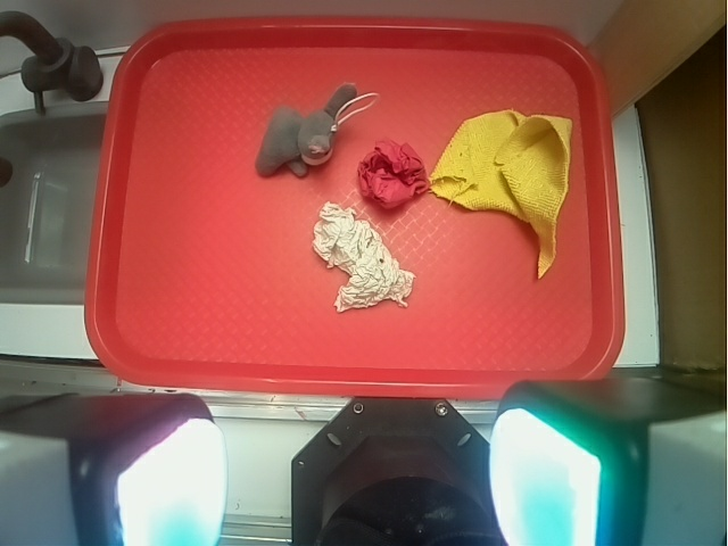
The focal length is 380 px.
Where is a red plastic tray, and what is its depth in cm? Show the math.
Position in the image: (206, 286)
Edge pixels: (97, 200), (616, 213)
Span in pixels = √((616 - 97)² + (213 - 200)²) = 519 px
Physical span ≈ 41.4 cm
Depth = focal length · physical span / span in pixels = 380 · 41.4 / 519 = 30.3 cm
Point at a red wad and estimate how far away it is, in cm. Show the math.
Position in the image: (393, 173)
Edge pixels: (359, 192), (418, 157)
Span in pixels = √((418 - 359)² + (192 - 157)²) = 69 px
Physical span ≈ 5.0 cm
Depth = focal length · physical span / span in pixels = 380 · 5.0 / 69 = 27.5 cm
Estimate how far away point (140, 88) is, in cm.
31.6
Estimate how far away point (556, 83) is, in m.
0.308
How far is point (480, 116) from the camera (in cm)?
29.9
